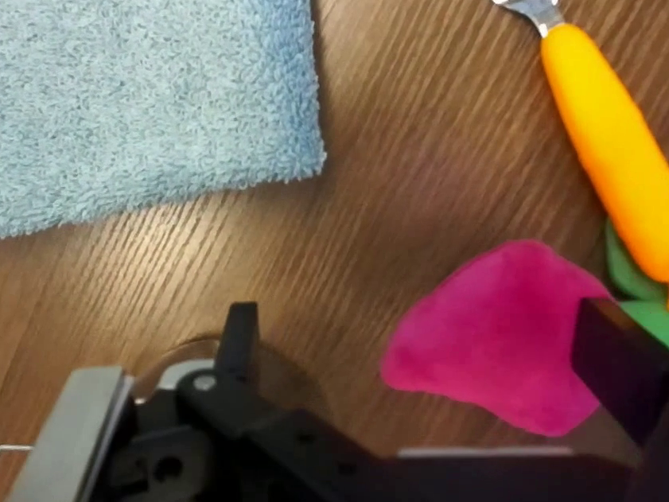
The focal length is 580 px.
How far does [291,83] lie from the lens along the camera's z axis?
0.189 meters

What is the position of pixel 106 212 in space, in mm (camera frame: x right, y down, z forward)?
(-79, -13, 201)

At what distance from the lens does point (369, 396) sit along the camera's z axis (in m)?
0.225

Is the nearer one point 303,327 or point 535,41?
point 535,41

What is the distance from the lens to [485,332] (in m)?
0.180

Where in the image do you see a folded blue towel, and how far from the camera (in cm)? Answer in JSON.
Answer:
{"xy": [113, 90], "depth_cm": 19.7}

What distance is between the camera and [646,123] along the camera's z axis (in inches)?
7.76

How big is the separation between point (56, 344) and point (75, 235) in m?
0.047

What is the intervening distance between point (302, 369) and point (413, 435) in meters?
0.050

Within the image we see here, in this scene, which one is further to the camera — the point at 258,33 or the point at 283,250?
the point at 283,250

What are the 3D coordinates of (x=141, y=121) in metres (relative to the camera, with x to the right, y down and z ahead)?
(-0.065, -0.044, 0.196)

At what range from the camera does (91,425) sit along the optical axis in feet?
0.316

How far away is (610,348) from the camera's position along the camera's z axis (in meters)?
0.138

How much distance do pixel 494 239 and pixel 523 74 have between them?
0.186 feet

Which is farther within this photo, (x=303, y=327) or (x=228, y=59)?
(x=303, y=327)

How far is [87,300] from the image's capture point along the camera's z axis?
232 millimetres

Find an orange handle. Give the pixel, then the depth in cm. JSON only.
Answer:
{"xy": [622, 152], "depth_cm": 17.9}

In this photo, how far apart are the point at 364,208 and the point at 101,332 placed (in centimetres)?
11.8

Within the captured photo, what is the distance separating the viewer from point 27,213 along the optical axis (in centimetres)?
20.0
